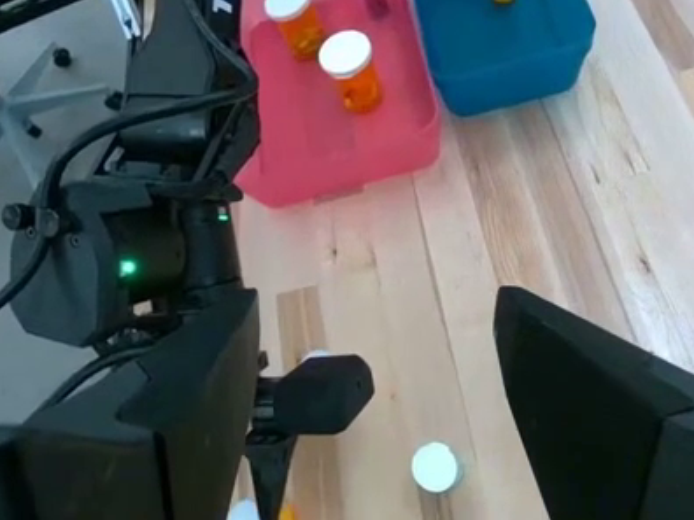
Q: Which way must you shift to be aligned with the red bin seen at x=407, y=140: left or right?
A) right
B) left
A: A
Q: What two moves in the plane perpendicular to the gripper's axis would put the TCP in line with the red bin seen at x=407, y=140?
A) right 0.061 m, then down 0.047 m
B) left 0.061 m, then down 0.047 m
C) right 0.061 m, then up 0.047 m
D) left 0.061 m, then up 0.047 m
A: A
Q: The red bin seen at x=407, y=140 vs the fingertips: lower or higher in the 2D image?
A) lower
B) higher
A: B
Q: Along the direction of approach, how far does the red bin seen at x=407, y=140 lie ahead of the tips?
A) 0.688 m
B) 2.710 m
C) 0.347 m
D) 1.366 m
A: C
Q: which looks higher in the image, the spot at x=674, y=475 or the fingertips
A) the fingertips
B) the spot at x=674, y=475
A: A
